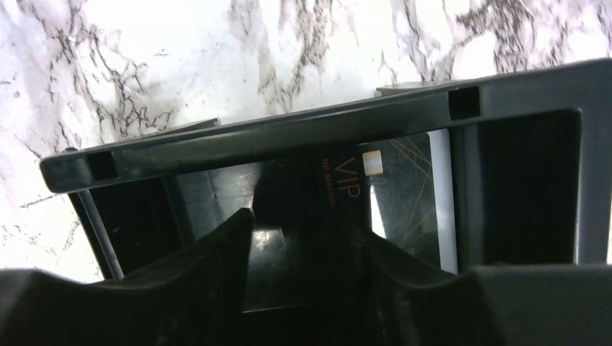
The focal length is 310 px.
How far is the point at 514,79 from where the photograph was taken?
77mm

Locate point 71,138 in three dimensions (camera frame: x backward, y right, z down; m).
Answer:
(-0.158, -0.121, -0.019)

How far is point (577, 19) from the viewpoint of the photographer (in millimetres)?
136

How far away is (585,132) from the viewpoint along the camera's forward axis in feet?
0.264

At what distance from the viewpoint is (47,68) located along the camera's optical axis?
150mm

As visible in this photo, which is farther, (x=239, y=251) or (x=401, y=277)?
(x=239, y=251)

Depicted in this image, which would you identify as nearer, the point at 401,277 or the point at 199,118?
the point at 401,277

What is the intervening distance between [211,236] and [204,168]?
1.06 inches

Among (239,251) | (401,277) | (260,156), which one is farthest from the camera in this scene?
(239,251)

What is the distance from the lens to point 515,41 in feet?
0.456

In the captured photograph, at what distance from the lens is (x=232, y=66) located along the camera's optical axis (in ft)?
0.480

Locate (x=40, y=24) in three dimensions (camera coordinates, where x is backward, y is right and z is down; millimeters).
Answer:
(-145, -125, -71)

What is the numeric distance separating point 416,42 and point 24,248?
0.237 metres

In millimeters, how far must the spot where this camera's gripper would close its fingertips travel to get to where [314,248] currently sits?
26

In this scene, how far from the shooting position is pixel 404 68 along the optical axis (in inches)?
5.66

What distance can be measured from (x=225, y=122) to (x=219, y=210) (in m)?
0.045

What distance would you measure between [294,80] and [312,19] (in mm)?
28

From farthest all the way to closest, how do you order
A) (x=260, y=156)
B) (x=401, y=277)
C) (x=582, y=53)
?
1. (x=582, y=53)
2. (x=260, y=156)
3. (x=401, y=277)

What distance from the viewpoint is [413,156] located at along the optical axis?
5.76 inches

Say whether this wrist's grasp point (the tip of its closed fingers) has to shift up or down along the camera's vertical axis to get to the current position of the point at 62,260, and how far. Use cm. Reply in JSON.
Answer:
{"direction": "down", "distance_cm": 3.1}

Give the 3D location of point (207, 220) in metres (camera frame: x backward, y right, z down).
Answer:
(-0.162, -0.052, 0.024)

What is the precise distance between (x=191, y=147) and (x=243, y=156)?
15 mm

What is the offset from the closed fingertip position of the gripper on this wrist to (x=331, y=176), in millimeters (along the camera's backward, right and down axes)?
(-1, 18, -18)

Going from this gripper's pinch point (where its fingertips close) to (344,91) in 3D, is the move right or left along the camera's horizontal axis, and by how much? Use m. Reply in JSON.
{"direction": "right", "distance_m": 0.024}

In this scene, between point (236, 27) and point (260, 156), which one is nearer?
point (260, 156)

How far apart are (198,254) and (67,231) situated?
0.437 feet

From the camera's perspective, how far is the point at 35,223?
172mm
